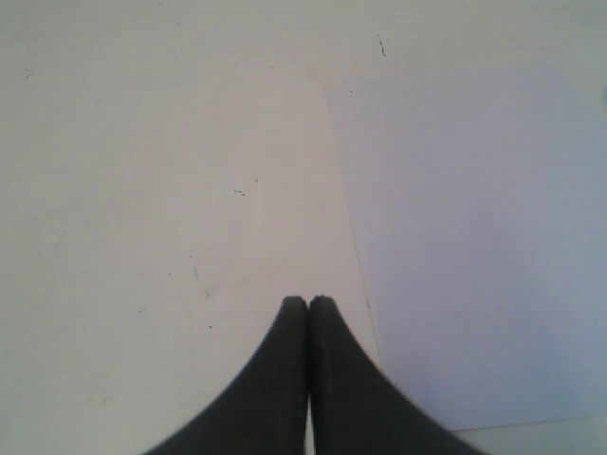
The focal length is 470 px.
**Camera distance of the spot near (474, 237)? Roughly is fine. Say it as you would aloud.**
Twenty-eight centimetres

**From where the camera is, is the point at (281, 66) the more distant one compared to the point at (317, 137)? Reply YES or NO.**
YES

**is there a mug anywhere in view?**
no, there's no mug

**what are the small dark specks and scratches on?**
they're on the pale, off-white surface.

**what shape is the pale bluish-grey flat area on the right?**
it looks like a rectangle, seen at a slight slant.

